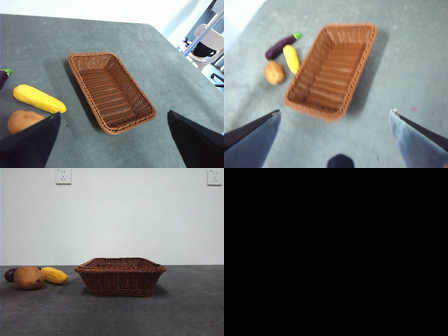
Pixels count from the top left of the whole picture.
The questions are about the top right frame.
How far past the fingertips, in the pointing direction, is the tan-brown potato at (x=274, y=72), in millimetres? Approximately 386mm.
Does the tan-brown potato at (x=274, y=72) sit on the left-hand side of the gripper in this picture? Yes.
